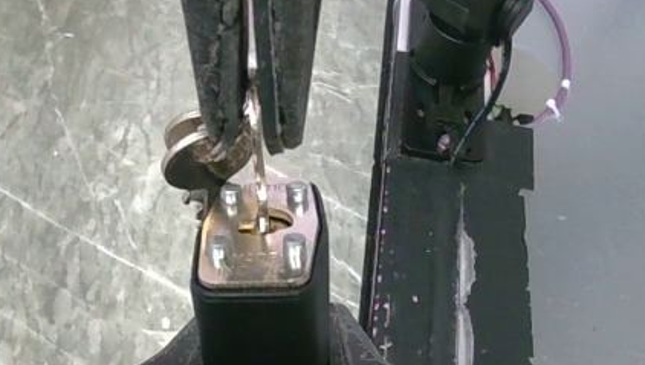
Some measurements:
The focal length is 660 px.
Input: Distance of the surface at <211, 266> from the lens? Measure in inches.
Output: 3.5 in
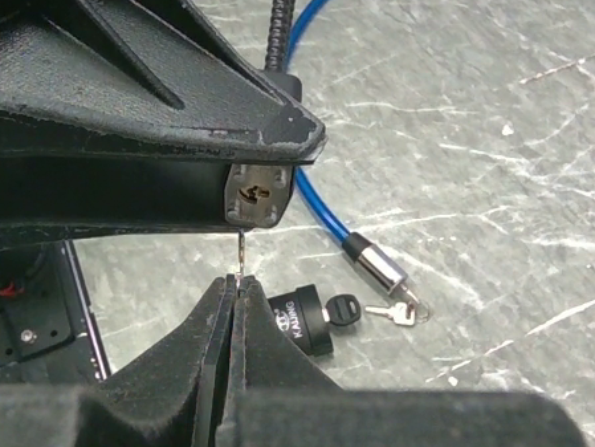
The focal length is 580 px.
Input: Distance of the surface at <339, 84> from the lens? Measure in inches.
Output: 24.2 in
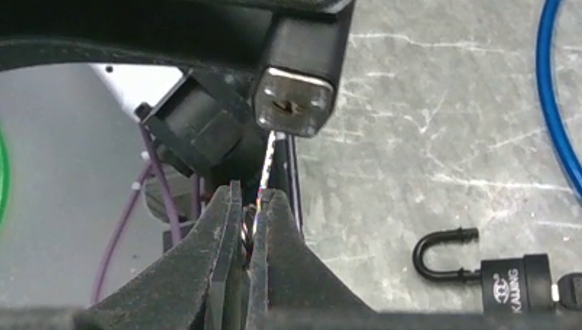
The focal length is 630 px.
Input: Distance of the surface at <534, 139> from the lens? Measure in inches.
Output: 20.4 in
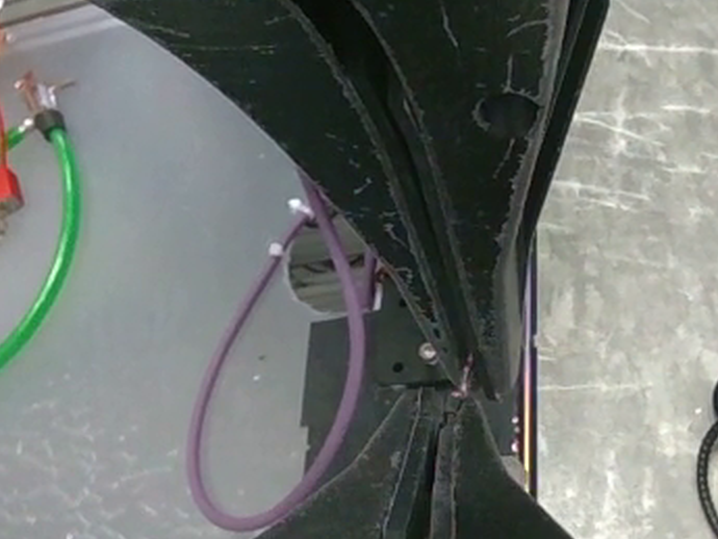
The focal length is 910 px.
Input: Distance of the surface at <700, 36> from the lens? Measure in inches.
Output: 21.1 in
